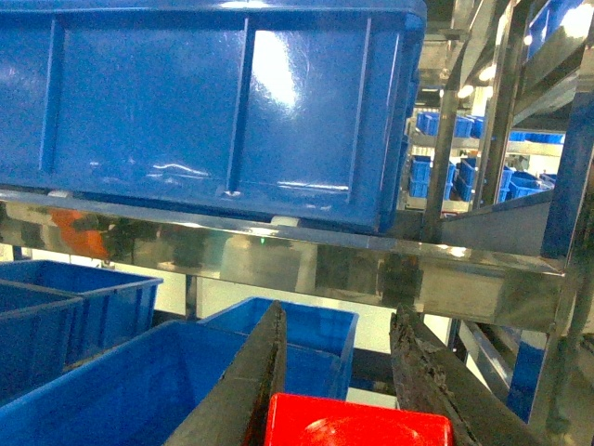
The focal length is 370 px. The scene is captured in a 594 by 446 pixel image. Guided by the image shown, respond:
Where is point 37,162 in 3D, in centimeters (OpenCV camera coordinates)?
(-26.0, -6.9, 36.2)

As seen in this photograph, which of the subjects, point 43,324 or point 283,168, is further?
point 43,324

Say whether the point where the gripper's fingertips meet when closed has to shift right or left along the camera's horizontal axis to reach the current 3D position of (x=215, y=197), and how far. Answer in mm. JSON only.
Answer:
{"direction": "left", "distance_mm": 84}

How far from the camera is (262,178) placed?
0.313 m

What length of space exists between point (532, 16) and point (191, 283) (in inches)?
42.34

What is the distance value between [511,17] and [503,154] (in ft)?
0.946

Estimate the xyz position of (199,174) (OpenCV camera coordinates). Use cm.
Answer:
(-9.1, -5.1, 32.4)

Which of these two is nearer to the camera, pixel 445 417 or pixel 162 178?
pixel 445 417

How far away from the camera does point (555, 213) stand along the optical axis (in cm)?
25.1

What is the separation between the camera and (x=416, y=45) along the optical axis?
297 millimetres

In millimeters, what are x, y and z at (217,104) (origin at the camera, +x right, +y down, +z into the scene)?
(-73, -109, 316)

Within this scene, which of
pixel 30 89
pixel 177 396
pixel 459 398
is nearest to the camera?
pixel 459 398

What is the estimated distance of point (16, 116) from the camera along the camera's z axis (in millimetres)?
367

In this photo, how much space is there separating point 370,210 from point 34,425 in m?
0.463

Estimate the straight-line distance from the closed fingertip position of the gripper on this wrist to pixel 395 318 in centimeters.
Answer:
1.6

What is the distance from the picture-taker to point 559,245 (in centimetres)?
24.2

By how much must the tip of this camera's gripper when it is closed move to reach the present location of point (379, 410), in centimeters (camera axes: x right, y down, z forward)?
(0.3, 0.6, -4.1)

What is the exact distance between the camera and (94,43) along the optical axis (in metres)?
0.341

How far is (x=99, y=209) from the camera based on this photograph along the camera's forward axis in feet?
0.951

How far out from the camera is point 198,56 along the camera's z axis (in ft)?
1.040

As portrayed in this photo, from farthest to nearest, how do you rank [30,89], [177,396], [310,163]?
[177,396] > [30,89] > [310,163]

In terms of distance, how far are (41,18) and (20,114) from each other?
0.305ft

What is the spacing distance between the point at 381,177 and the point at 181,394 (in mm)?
618

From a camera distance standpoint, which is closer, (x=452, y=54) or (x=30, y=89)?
(x=30, y=89)

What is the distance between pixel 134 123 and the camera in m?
0.337

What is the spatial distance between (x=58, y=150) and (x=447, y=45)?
0.806 m

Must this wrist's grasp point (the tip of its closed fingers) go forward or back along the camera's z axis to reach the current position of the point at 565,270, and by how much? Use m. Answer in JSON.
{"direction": "forward", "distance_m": 0.130}
